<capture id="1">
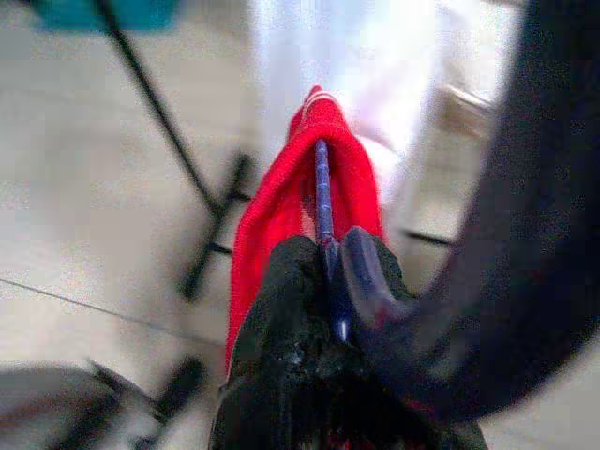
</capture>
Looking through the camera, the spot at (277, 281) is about 7.0 centimeters away.
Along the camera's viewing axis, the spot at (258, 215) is 12.3 centimeters out.
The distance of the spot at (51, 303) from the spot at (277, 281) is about 89.4 centimeters.
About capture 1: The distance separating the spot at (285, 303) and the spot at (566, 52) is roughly 5.1 centimeters.
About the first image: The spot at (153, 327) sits 75.8 centimeters from the camera.
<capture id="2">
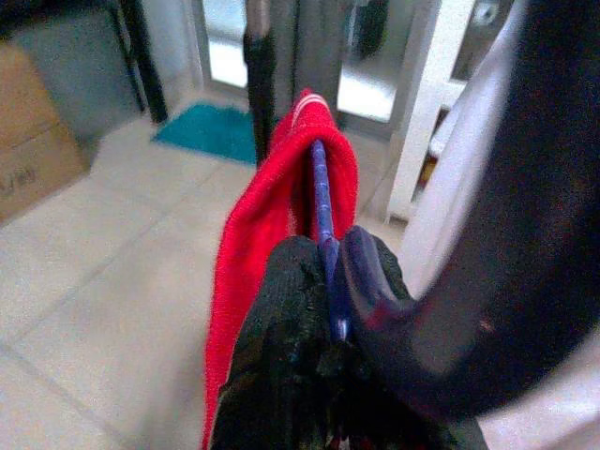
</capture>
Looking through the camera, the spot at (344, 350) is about 6.5 centimeters away.
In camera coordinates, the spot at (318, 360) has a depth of 6.2 centimeters.
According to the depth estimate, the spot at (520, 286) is 4.1 centimeters from the camera.
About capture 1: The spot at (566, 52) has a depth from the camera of 3.9 centimeters.
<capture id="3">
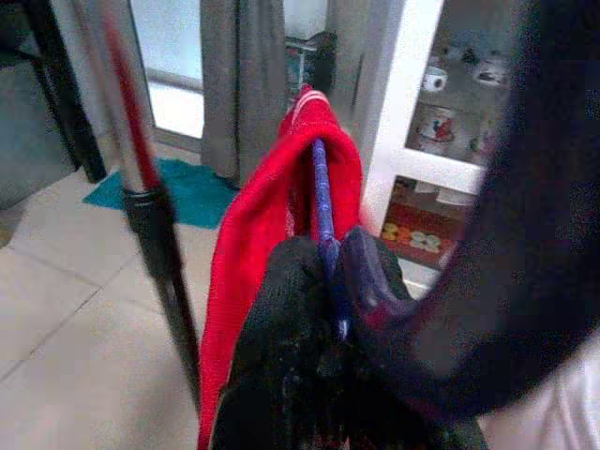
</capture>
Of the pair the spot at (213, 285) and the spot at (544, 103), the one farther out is the spot at (213, 285).
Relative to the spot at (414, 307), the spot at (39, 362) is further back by 77.9 centimeters.
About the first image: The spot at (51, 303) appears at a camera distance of 78.2 centimeters.
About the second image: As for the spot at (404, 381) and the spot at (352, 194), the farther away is the spot at (352, 194).
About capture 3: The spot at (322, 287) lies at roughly 7.4 centimeters from the camera.
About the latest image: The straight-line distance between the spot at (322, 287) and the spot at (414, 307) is 1.8 centimeters.
